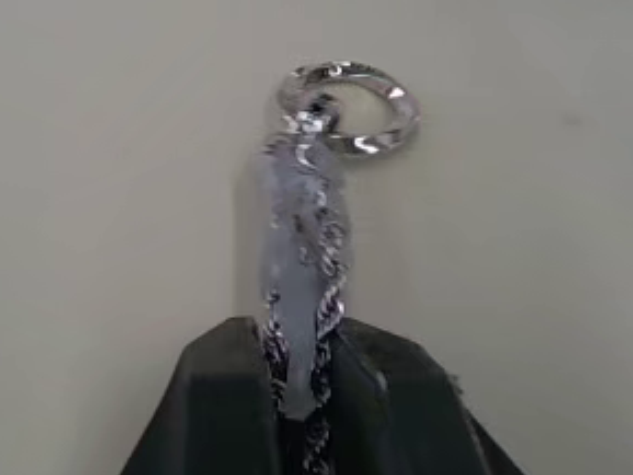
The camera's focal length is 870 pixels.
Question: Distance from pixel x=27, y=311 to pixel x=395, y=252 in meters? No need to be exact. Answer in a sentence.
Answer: Pixel x=27, y=311 lies at a distance from pixel x=395, y=252 of about 0.05 m.

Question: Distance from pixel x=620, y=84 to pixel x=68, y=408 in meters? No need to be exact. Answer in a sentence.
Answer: Pixel x=620, y=84 lies at a distance from pixel x=68, y=408 of about 0.10 m.

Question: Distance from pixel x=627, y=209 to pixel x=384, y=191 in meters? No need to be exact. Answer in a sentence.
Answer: Pixel x=627, y=209 lies at a distance from pixel x=384, y=191 of about 0.03 m.

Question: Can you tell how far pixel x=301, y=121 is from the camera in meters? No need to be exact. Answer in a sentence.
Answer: The distance between the lens and pixel x=301, y=121 is 0.12 m.

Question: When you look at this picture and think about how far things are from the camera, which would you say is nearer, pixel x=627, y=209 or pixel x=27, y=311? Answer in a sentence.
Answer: Looking at pixel x=627, y=209 and pixel x=27, y=311, what sits nearer the lens is pixel x=27, y=311.

